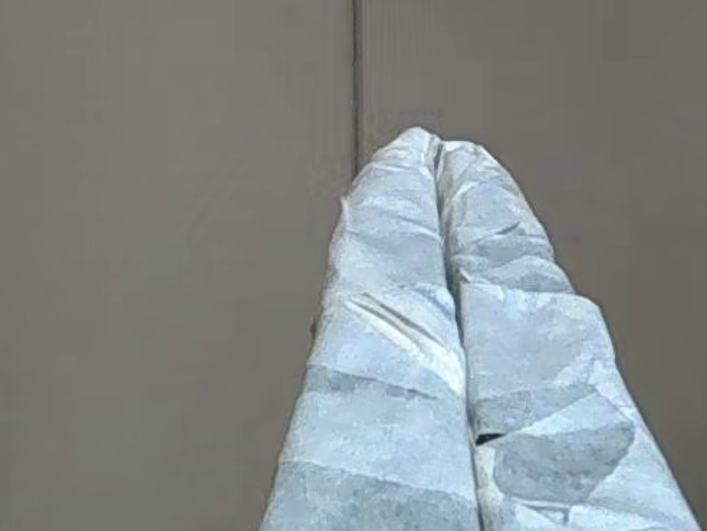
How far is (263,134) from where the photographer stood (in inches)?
17.94

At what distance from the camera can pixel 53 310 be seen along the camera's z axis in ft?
1.818

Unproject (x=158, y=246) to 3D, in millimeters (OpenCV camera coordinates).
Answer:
(-107, -11, 515)

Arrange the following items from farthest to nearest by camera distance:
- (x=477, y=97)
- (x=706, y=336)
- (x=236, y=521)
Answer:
1. (x=236, y=521)
2. (x=706, y=336)
3. (x=477, y=97)

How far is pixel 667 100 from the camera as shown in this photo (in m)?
0.441

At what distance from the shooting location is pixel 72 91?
43.7 cm

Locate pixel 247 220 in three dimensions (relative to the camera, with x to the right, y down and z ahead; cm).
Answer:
(-5.6, -2.4, 49.9)

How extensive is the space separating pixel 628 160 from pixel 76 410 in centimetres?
39.1

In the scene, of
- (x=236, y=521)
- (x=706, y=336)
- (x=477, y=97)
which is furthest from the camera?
(x=236, y=521)

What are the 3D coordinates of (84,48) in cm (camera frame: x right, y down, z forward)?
(-12.2, -9.9, 42.0)

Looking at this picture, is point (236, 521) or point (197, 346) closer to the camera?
point (197, 346)

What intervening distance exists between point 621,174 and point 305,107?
16.6 centimetres

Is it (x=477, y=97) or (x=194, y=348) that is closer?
(x=477, y=97)

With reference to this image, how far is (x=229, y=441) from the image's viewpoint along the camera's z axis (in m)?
0.654

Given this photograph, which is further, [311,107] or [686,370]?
[686,370]

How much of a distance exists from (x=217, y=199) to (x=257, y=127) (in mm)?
54

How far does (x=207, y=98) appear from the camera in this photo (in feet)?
1.442

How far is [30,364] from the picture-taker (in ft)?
1.948

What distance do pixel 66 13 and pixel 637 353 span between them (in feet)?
1.274

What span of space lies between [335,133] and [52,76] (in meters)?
0.136

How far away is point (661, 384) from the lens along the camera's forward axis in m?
0.610

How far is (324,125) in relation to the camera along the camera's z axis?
0.452 m

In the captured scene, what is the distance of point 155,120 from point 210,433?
0.272 meters
